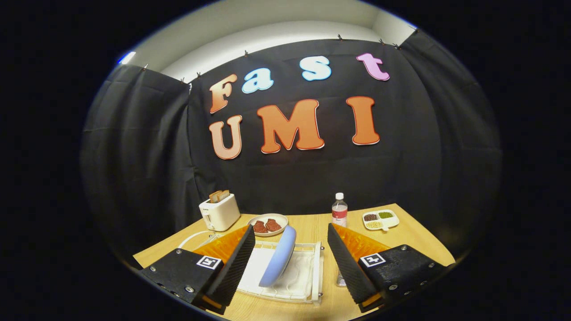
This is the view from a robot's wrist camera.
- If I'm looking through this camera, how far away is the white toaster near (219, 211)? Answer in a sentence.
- It's 22.1 inches away.
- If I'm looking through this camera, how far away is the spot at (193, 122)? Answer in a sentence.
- It's 35.3 inches away.
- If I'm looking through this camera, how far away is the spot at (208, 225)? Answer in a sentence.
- It's 21.1 inches away.
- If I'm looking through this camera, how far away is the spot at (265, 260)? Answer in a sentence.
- It's 14.7 inches away.
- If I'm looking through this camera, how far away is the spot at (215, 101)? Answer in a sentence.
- It's 33.2 inches away.
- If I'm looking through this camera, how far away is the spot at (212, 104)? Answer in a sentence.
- It's 33.5 inches away.
